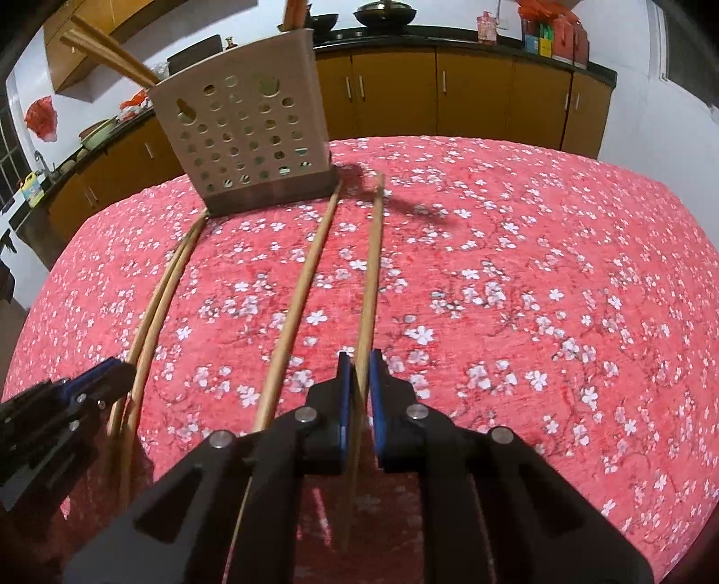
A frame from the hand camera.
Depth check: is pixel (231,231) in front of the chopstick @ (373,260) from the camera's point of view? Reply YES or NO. NO
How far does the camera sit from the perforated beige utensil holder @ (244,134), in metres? 0.175
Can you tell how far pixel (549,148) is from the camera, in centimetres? 115.8
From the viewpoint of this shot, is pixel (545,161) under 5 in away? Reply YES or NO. NO
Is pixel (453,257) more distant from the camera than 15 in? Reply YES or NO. NO
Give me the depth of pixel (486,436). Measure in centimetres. 6.7
